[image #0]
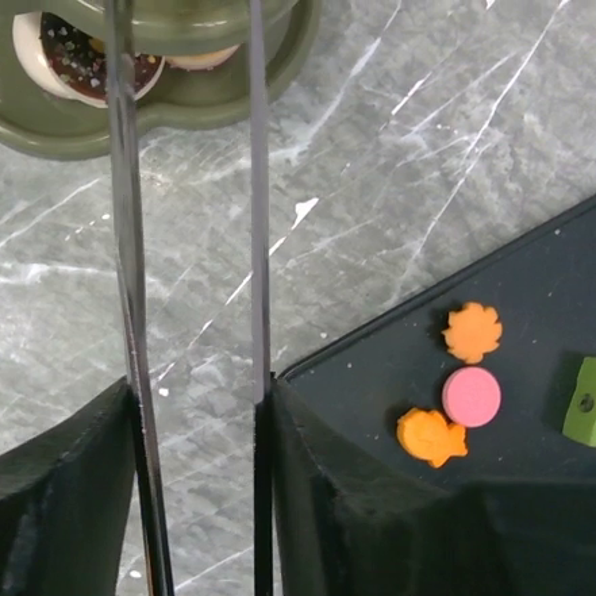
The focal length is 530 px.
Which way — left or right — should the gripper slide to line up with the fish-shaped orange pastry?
Right.
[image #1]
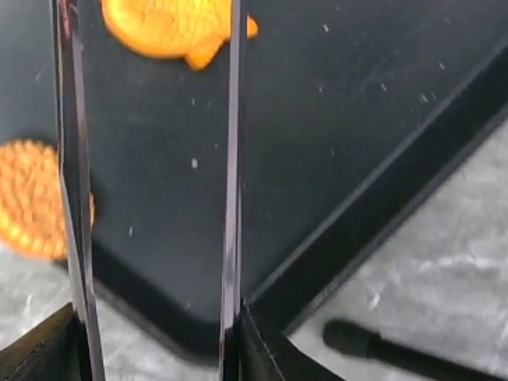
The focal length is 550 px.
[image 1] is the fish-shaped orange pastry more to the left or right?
Left.
